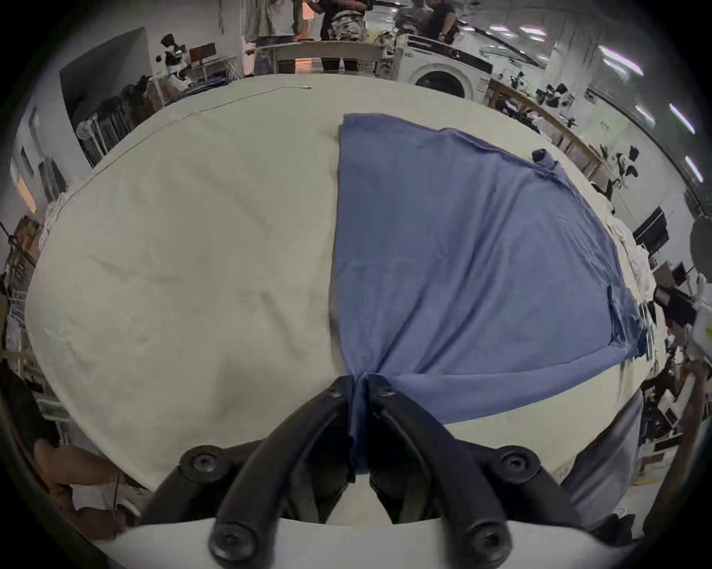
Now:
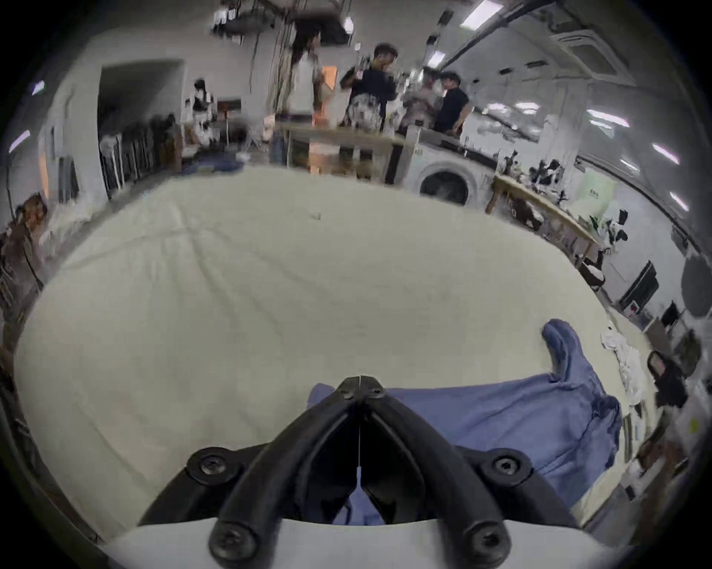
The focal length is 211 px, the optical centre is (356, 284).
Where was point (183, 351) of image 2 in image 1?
[187, 161]
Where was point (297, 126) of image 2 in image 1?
[280, 44]
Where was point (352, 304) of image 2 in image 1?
[341, 117]
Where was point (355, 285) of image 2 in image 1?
[343, 110]
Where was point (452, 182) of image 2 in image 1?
[446, 82]
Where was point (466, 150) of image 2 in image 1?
[458, 52]
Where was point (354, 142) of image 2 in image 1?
[339, 53]
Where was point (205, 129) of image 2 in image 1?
[182, 78]
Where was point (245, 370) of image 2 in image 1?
[243, 153]
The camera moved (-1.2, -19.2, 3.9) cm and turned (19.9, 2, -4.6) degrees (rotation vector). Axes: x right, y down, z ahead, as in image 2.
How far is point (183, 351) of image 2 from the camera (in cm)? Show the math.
In image 1: (187, 161)
Lens distortion: too large to triangulate
Estimated depth ≈ 19.2 cm
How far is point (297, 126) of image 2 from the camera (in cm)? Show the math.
In image 1: (280, 44)
Lens distortion: too large to triangulate
Estimated depth ≈ 107.4 cm
